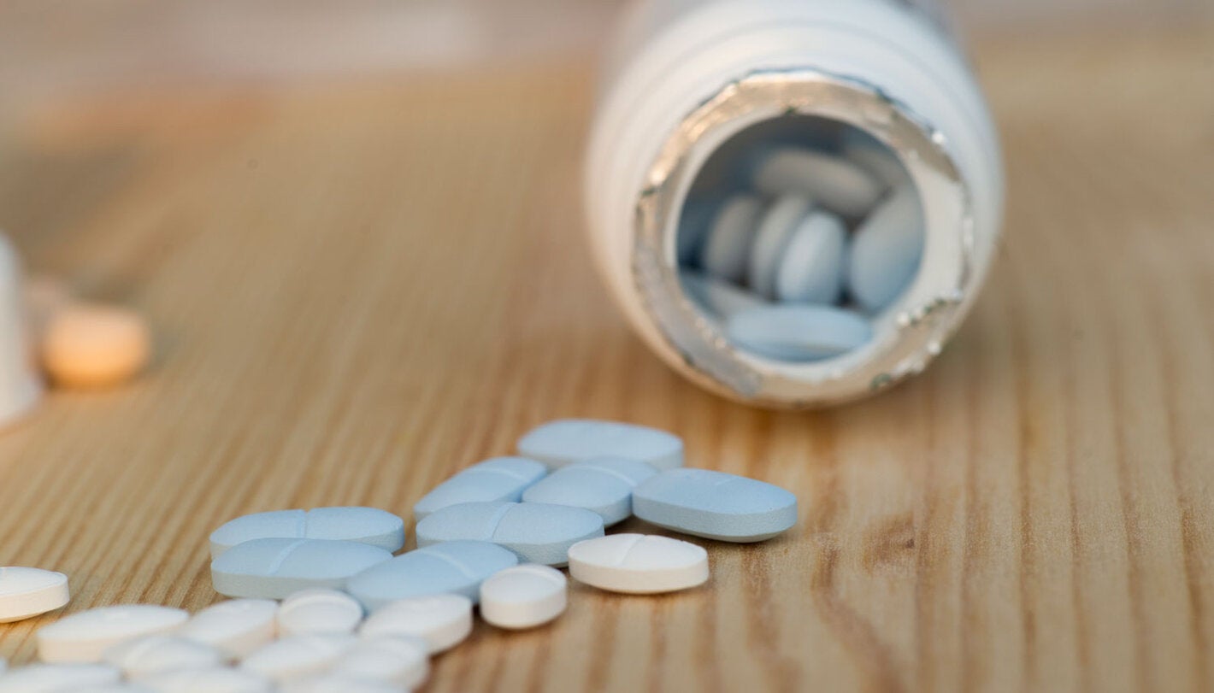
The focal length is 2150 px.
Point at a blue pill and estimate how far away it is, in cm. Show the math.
Position in the image: (515, 527)
Edge pixels: (418, 525), (603, 531)
Apparent span = √((603 − 418)² + (531 − 525)²) = 185 px
Actual span ≈ 1.8 cm
Depth = focal length × actual span ÷ apparent span = 2150 × 1.8 ÷ 185 = 20.9 cm
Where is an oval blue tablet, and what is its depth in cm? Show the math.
Position in the image: (431, 573)
Edge pixels: (346, 590), (517, 556)
Apparent span = √((517 − 346)² + (590 − 556)²) = 174 px
Actual span ≈ 1.6 cm
Depth = focal length × actual span ÷ apparent span = 2150 × 1.6 ÷ 174 = 19.8 cm
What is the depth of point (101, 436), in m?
0.24
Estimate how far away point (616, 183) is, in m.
0.22
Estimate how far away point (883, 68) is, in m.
0.22
